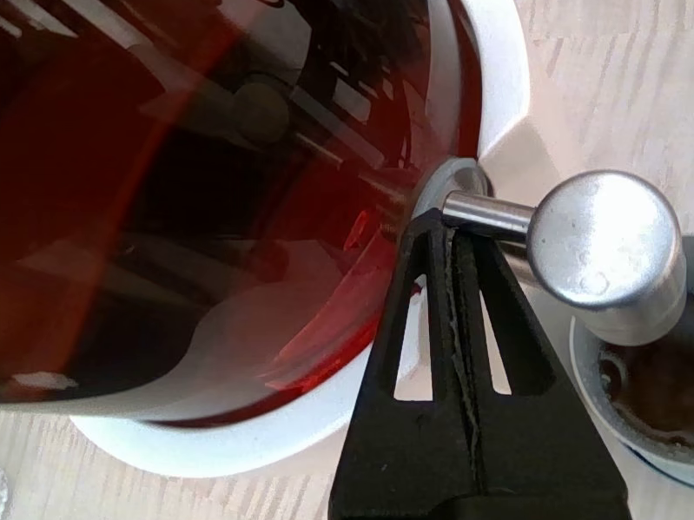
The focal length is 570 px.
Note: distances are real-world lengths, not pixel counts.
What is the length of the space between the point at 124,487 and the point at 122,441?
396mm

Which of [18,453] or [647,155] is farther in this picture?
[18,453]

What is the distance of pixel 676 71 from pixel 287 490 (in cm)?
40.9

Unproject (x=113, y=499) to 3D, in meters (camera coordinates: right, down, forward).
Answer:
(-0.205, 0.212, 0.517)

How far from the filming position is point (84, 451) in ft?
1.82

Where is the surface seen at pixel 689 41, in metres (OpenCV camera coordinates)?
(0.235, -0.151, 0.365)

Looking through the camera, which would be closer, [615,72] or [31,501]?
[615,72]

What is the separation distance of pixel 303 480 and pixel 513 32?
13.95 inches

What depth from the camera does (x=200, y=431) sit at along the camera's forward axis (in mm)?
162

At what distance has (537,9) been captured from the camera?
1.388 feet

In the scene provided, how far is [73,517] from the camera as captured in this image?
0.54 metres

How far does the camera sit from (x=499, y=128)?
0.15 metres

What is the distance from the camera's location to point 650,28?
37.7 centimetres

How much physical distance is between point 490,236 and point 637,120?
321mm

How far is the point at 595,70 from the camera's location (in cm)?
39.1

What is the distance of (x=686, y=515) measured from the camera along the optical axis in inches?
11.50

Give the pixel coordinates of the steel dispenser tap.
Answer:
(607, 248)

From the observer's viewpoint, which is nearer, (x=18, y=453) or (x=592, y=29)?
(x=592, y=29)
